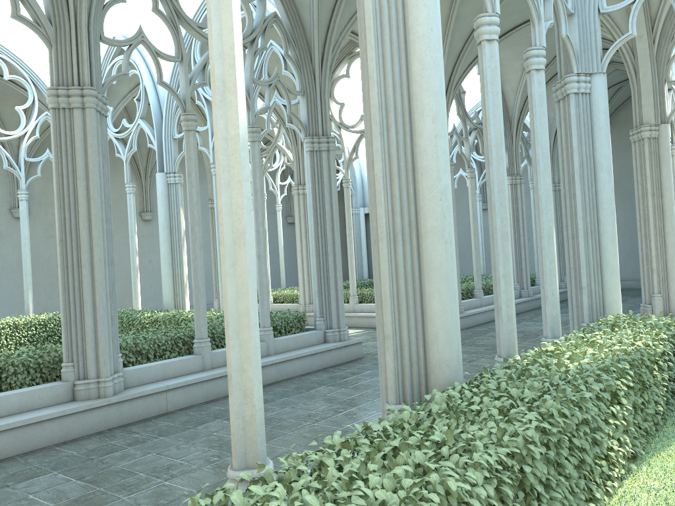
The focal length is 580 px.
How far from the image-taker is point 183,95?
28.0 feet

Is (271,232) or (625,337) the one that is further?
(271,232)

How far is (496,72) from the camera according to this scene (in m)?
5.55

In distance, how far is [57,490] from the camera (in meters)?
4.98

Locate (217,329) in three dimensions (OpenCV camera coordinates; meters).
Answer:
(-1.87, 1.20, 9.13)

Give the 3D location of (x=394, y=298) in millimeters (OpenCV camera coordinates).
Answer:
(393, 311, 4028)

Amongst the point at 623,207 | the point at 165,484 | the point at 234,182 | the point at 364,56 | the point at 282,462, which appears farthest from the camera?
the point at 623,207

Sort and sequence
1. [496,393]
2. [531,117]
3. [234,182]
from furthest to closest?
[531,117], [496,393], [234,182]

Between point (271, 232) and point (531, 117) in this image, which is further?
point (271, 232)

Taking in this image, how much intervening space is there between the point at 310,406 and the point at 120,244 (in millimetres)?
16089

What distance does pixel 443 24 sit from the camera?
43.0ft

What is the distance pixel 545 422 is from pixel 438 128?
80.1 inches

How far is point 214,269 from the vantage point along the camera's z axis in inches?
764

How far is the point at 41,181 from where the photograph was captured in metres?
19.3

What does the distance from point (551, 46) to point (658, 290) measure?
8.35 meters

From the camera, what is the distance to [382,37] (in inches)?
160

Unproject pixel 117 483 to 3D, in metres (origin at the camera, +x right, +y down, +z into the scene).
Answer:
(-1.91, 2.00, 5.07)

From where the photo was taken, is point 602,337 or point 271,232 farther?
point 271,232

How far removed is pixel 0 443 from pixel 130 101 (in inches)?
637

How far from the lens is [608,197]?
764 centimetres

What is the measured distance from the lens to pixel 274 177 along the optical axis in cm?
2781

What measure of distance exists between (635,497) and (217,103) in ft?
12.3

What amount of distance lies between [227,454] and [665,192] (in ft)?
32.1
